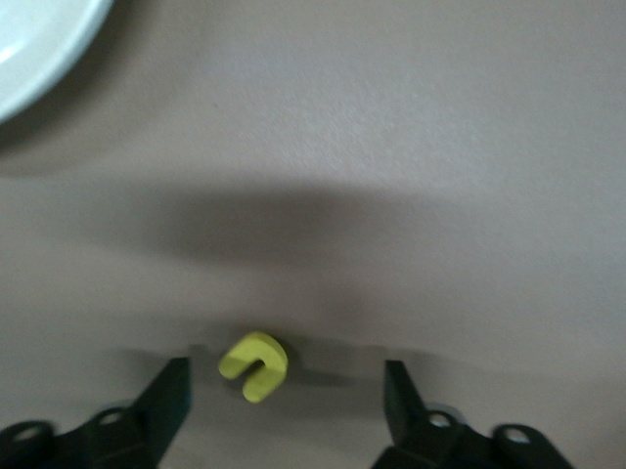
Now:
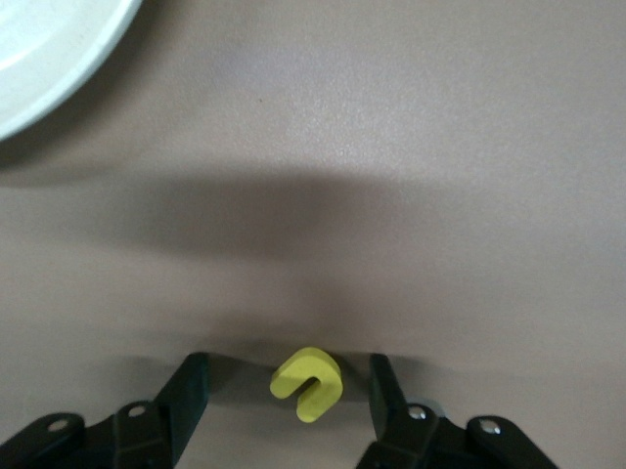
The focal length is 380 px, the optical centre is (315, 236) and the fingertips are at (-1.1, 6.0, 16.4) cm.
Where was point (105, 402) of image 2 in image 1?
[99, 392]
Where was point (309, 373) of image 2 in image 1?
[254, 355]
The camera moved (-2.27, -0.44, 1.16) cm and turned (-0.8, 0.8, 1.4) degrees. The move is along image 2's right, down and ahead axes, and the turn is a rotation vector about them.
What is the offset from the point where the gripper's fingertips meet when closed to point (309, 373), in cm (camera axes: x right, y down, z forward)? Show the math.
Same point in image 1: (254, 355)
Lens distortion: small
Corrected for the turn = (254, 355) rotated by (0.8, -0.8, -1.4) degrees = (252, 351)
Shift in x = 252 − 309 = -57 px
Pixels from centre = 252 − 315 = -63 px
Depth = (focal length × move right − pixels from centre × move ahead) / shift = (380 × (-2.27) − (-63) × 1.16) / (-57) = (-862.6 − (-73.08)) / (-57) = -789.52 / (-57) = 13.9 cm
Right of the camera = (x − centre x) × depth / focal length = (309 − 315) × 13.9 / 380 = -0.2 cm
Down from the camera = (y − centre y) × depth / focal length = (373 − 236) × 13.9 / 380 = 5.0 cm
Offset = (right, down, depth) − fingertips = (-0.2, 5.0, 13.9) − (-1.1, 6.0, 16.4) = (0.9, -1.0, -2.5) cm
Between the fingers? maybe
